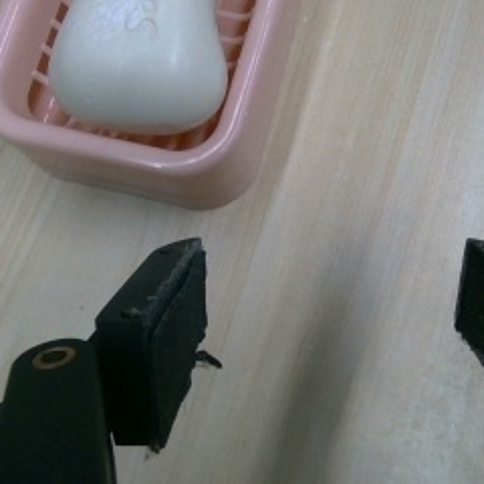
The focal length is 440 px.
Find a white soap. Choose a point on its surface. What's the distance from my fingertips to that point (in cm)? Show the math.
Where the fingertips would meet: pixel (331, 271), depth ≈ 11.4 cm
White soap: pixel (140, 61), depth ≈ 11.7 cm
Ahead = object depth − fingertip depth = 11.7 − 11.4 = 0.3 cm
Right of the fingertips ≈ -5.1 cm
Down from the fingertips ≈ -5.6 cm
Distance = √(ahead² + right² + down²) = √(0.3² + (-5.1)² + (-5.6)²) = 7.6 cm
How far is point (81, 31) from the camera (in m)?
0.117
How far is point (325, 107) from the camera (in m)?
0.164
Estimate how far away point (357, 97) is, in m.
0.165
